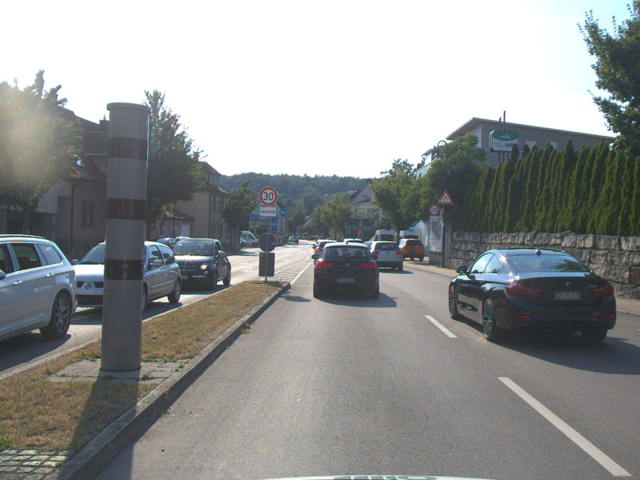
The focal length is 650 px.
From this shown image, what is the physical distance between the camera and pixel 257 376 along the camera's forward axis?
7300 millimetres

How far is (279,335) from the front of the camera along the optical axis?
10292 millimetres

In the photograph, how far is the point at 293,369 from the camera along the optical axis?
25.4ft

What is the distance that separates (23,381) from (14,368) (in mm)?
1380

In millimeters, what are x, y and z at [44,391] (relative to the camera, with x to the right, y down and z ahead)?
(-2468, 1296, 5930)

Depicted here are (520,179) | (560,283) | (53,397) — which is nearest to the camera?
(53,397)

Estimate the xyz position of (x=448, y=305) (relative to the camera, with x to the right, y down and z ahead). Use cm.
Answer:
(307, 149, 1536)

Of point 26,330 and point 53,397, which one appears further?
point 26,330

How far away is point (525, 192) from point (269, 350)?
827 inches

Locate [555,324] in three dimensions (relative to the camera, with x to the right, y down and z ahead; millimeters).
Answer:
(3196, 1090, 8651)

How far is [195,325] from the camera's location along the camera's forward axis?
33.5ft

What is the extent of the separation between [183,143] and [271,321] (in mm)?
35734

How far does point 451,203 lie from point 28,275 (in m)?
30.0

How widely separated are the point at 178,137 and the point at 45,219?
35.4ft

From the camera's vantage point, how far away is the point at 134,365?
6797mm

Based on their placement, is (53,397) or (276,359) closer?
(53,397)

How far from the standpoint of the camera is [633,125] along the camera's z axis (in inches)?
581

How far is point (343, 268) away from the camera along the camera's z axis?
53.7 ft

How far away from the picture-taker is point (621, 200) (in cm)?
1970

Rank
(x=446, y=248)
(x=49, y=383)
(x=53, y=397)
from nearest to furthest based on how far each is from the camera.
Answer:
1. (x=53, y=397)
2. (x=49, y=383)
3. (x=446, y=248)

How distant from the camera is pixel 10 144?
2837 cm

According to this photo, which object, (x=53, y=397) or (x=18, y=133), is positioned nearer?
(x=53, y=397)

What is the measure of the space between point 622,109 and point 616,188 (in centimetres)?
521
